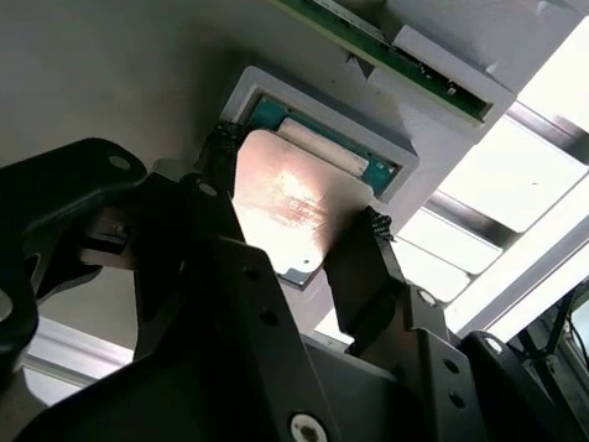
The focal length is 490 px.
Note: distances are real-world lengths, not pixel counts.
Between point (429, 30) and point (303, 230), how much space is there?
0.217 ft

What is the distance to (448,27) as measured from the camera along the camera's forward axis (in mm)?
136

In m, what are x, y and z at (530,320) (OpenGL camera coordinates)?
(0.098, -0.041, -0.210)

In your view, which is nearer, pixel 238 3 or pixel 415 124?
pixel 238 3

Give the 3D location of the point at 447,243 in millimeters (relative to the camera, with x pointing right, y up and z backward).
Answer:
(57, -8, -187)

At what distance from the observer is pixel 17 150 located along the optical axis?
15.2 centimetres

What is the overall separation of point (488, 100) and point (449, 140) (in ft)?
0.104

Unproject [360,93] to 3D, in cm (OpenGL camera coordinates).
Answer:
(1.9, 3.7, -14.6)

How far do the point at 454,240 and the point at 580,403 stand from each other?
983mm

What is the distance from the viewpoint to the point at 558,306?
1.061 m

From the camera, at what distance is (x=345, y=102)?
148 mm

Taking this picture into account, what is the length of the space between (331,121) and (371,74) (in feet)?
0.076

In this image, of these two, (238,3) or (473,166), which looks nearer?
(238,3)

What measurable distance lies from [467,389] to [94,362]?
182 mm

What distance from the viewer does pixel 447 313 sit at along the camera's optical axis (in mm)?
207

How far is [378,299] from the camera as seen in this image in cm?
12.9

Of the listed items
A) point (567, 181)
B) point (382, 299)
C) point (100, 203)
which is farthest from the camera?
point (567, 181)

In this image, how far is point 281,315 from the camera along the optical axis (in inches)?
3.18

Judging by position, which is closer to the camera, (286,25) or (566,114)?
(286,25)

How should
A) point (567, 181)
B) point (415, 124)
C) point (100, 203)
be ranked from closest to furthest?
point (100, 203), point (415, 124), point (567, 181)

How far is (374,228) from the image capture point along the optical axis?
0.144 m

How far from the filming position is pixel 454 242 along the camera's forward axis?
187mm

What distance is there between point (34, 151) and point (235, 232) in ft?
0.303
